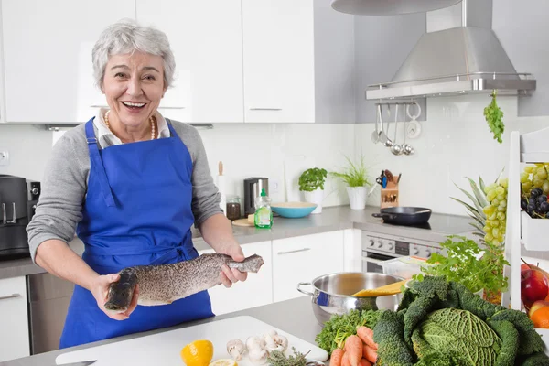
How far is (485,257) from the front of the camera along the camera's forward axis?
141 centimetres

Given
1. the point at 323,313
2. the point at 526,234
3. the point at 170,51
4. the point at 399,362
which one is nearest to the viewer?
the point at 399,362

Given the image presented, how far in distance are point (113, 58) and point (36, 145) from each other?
1.61m

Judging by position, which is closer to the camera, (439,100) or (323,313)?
(323,313)

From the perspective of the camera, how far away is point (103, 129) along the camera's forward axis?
1.81 metres

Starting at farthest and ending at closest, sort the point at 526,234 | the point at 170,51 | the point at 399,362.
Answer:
the point at 170,51, the point at 526,234, the point at 399,362

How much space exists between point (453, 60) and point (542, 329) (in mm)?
2332

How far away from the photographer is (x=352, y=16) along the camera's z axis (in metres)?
4.42

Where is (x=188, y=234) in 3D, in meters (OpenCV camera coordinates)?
(-0.30, 0.18, 1.95)

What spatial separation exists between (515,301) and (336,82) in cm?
318

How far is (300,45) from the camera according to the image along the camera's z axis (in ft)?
11.8

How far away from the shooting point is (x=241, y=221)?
3.53 m

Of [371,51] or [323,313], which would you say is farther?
[371,51]

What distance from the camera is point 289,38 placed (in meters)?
3.54

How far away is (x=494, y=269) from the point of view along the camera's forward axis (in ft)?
4.56

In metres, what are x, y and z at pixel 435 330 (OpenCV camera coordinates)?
(0.31, 0.28, 1.09)

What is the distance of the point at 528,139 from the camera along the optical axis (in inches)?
49.9

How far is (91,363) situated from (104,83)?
0.87 meters

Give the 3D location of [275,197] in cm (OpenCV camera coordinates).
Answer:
(1, 10, 404)

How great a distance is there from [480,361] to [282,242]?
2274 millimetres

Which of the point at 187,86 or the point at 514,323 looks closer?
the point at 514,323

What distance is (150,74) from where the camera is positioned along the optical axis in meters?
1.80

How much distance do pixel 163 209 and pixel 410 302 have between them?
2.92 feet
